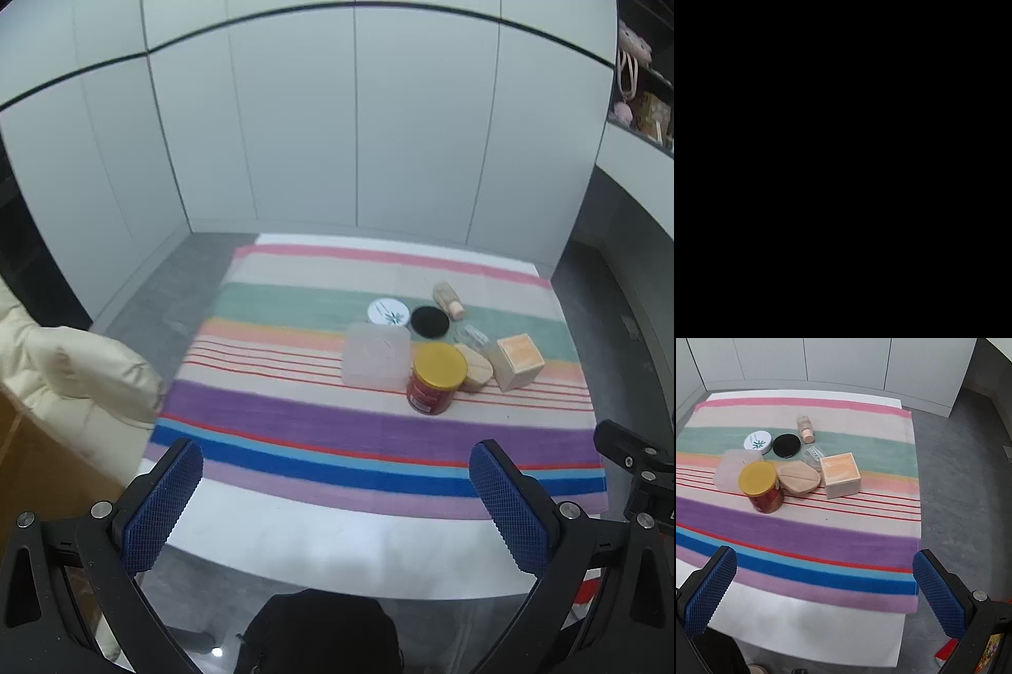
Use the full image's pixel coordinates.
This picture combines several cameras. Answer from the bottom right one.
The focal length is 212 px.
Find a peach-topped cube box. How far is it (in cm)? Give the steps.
Position in the image: (842, 475)
Endpoints: (836, 455), (845, 496)
Span in the image = sqrt((845 - 836)^2 + (496 - 455)^2) = 42 px
Real span ≈ 6.4 cm
Depth = focal length * real span / span in the image = 212 * 6.4 / 42 = 32.3 cm
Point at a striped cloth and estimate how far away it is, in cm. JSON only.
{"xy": [788, 540], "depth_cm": 29.9}
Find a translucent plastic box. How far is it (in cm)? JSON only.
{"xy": [732, 471], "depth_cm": 34.7}
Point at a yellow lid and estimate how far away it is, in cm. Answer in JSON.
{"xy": [763, 487], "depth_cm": 27.8}
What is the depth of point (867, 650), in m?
0.212
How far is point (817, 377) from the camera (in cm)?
115.4
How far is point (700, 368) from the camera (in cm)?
122.4
